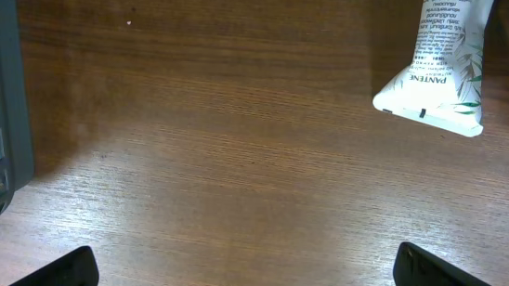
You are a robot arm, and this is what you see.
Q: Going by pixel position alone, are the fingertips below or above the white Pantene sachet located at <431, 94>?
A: Below
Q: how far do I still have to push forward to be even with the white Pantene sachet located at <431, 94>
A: 5.2 inches
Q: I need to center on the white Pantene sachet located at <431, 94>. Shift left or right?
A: Right
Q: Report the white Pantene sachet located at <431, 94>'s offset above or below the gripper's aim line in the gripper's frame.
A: 0.8 inches up
